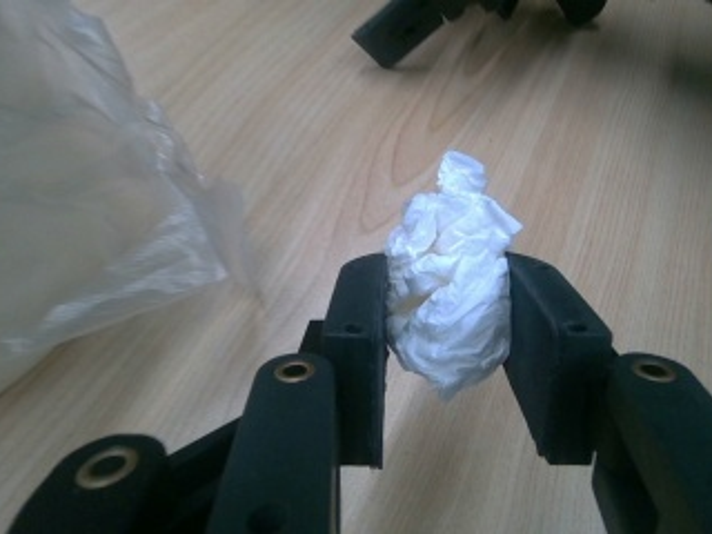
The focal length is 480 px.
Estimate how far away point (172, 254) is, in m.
0.126
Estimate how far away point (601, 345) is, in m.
0.072
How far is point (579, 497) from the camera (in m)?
0.139
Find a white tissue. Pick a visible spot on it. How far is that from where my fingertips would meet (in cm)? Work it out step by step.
Where the fingertips would meet: pixel (437, 294), depth: about 11.2 cm
White tissue: pixel (450, 239), depth: about 9.6 cm
Ahead = object depth - fingertip depth = 9.6 - 11.2 = -1.6 cm
Right of the fingertips: about 0.1 cm
Down from the fingertips: about -1.2 cm
Distance = sqrt(ahead^2 + right^2 + down^2) = sqrt((-1.6)^2 + 0.1^2 + (-1.2)^2) = 2.0 cm
